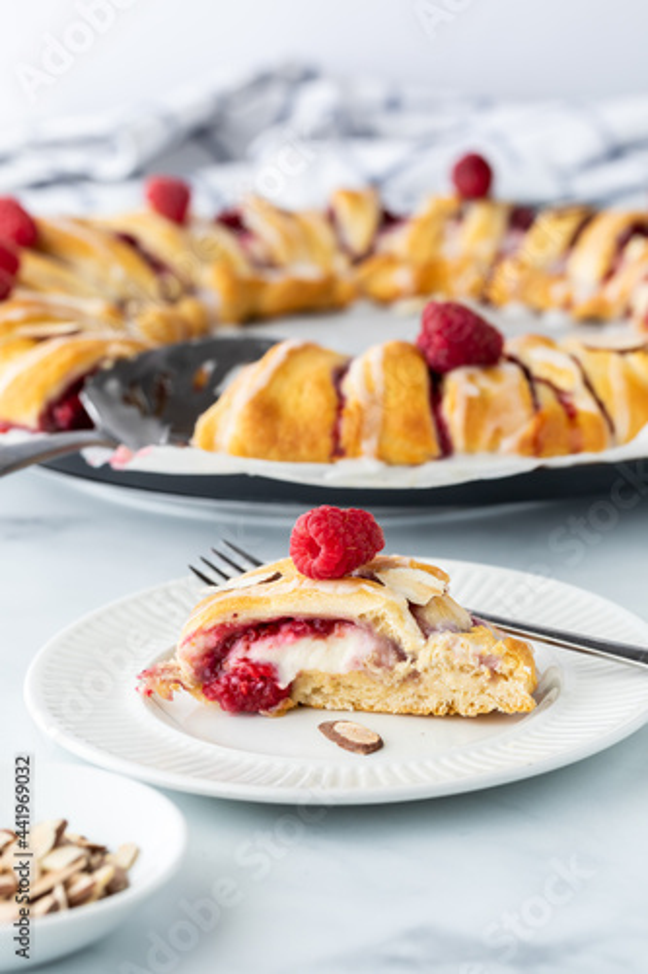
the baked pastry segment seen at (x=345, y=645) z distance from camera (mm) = 587
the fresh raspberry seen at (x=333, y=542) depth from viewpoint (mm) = 578
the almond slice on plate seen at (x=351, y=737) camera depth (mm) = 561
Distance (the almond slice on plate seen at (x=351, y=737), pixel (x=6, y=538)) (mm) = 240
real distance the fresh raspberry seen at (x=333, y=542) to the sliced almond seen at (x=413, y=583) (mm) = 26
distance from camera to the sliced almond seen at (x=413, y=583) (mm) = 588
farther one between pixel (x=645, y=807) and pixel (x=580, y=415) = pixel (x=580, y=415)
